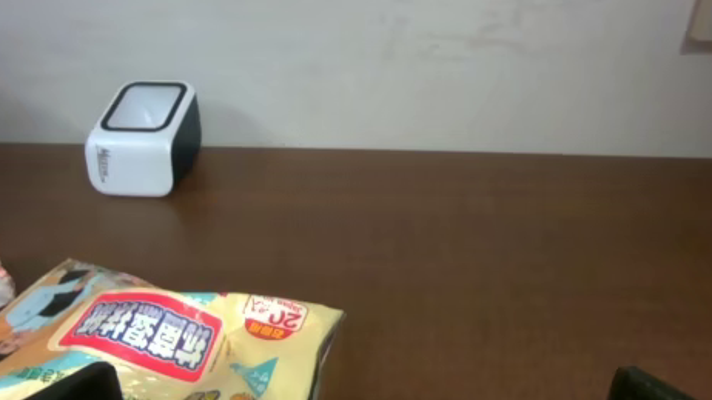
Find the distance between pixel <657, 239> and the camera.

The depth of pixel <657, 239> is 45.2 cm.

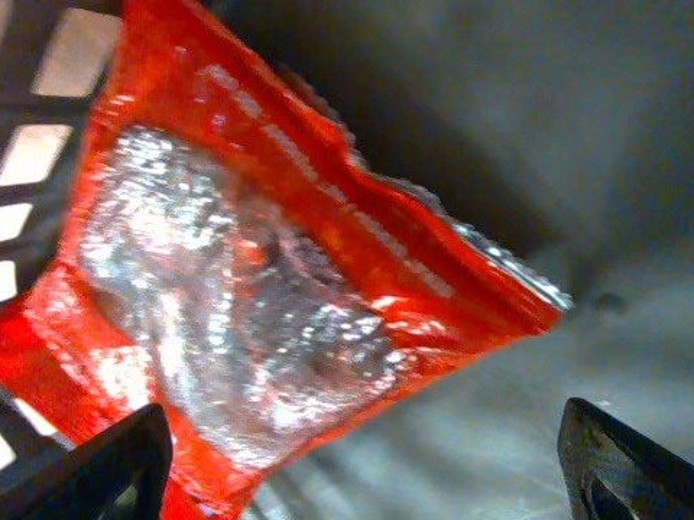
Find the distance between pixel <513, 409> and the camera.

The depth of pixel <513, 409> is 11.9 cm.

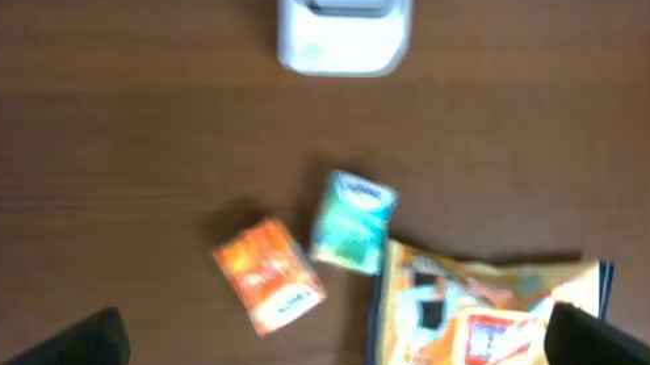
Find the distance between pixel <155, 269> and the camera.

The depth of pixel <155, 269> is 33.9 cm.

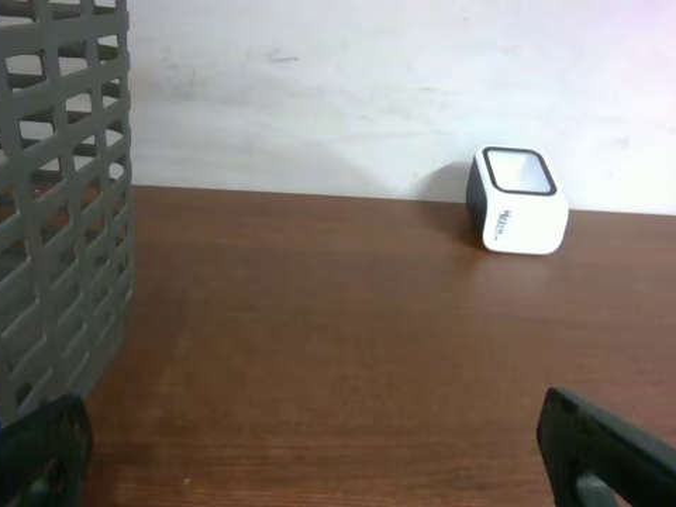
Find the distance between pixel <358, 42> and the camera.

The depth of pixel <358, 42> is 53.7 cm.

